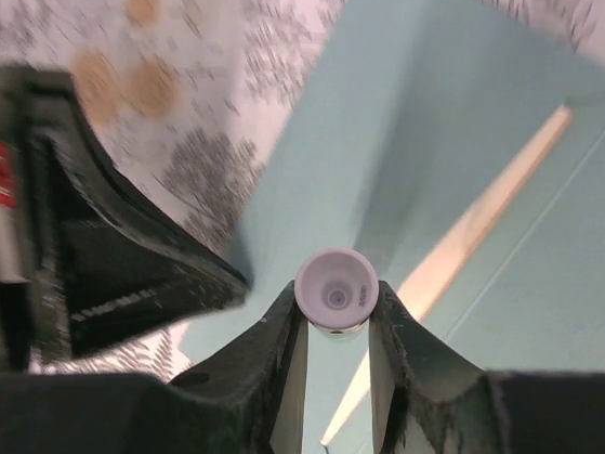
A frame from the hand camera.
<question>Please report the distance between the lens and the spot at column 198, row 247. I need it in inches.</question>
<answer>around 8.2 inches</answer>
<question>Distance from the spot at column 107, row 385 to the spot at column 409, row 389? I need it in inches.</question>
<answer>around 1.8 inches</answer>
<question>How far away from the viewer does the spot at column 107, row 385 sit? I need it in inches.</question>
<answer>around 1.4 inches</answer>
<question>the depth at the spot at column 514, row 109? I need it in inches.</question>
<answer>around 6.6 inches</answer>
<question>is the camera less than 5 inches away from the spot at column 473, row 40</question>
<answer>no</answer>
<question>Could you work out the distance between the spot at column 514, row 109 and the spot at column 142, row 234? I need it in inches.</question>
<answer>around 5.7 inches</answer>
